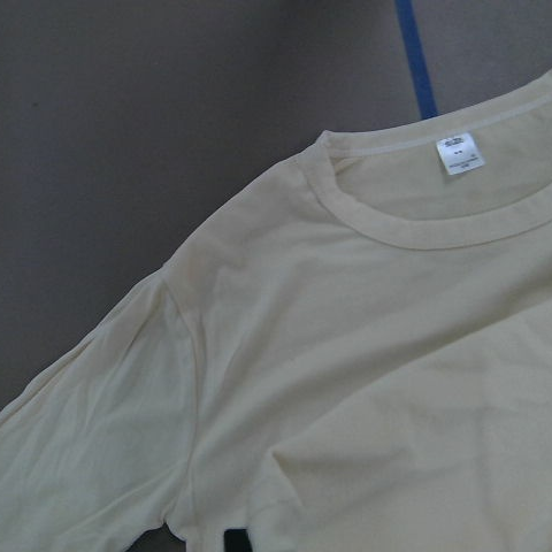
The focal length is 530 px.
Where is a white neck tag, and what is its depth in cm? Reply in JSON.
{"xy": [460, 154], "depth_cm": 32.2}
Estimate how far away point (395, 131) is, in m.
0.34
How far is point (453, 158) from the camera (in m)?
0.32
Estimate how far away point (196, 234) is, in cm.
35.5
